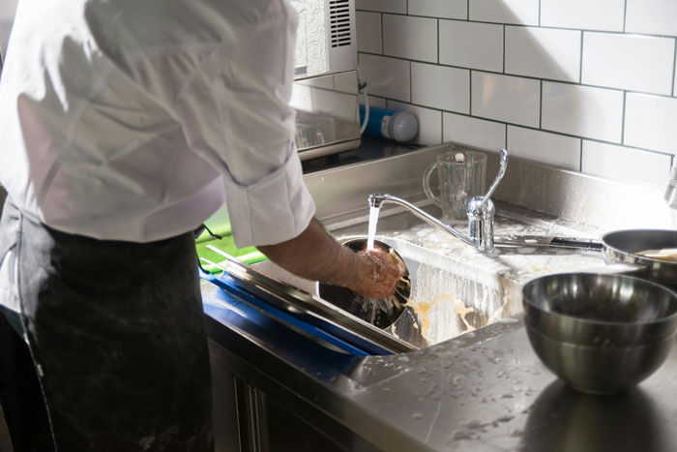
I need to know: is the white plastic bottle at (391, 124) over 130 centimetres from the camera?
yes
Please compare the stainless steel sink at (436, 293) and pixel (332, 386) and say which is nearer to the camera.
pixel (332, 386)
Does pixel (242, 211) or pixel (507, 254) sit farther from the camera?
pixel (507, 254)
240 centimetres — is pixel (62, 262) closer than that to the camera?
yes
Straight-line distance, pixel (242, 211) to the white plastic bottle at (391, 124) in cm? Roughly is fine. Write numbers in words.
ninety-six centimetres
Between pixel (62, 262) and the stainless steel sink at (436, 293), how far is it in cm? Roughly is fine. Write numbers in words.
seventy-four centimetres
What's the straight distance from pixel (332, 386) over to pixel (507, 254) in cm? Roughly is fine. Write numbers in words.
fifty-seven centimetres
